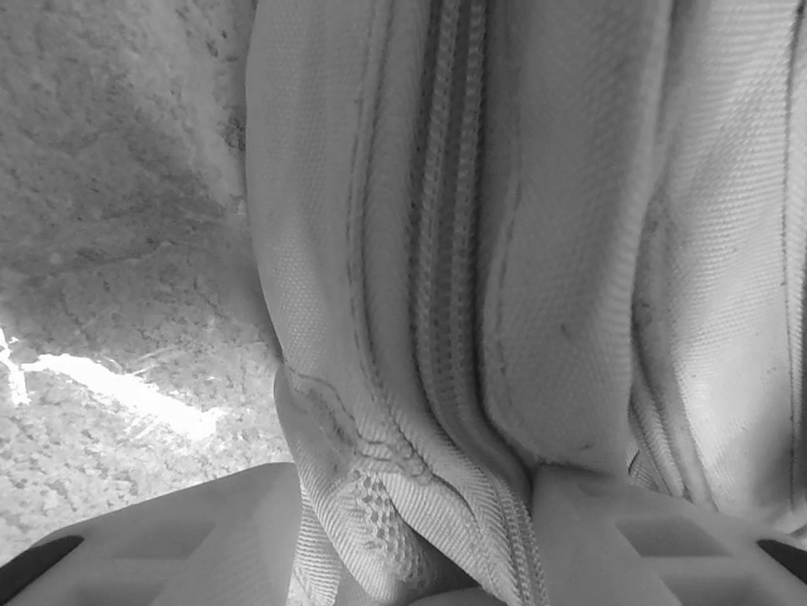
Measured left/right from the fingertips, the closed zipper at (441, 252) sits 0.2 in right.
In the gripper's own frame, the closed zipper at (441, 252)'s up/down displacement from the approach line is 1.8 in up.
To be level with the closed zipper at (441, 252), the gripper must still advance 0.2 in.
